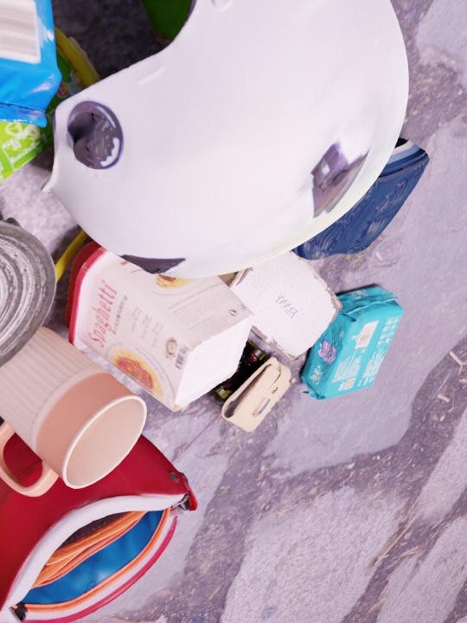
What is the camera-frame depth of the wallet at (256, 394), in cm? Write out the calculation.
Edges: (282, 363), (233, 424)
True size across the view ≈ 8.6 cm
Apparent size = √((282 − 233)² + (424 − 363)²) = 78 px
Focal length ≈ 790 px
Depth = focal length × true size / apparent size = 790 × 8.6 / 78 = 87.1 cm
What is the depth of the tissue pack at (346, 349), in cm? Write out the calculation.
Edges: (377, 285), (324, 399)
True size across the view ≈ 14.6 cm
Apparent size = √((377 − 324)² + (399 − 285)²) = 126 px
Depth = focal length × true size / apparent size = 790 × 14.6 / 126 = 91.5 cm
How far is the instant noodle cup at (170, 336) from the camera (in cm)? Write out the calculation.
Edges: (67, 307), (242, 355)
True size across the view ≈ 14.7 cm
Apparent size = √((242 − 67)² + (355 − 307)²) = 181 px
Depth = focal length × true size / apparent size = 790 × 14.7 / 181 = 64.2 cm
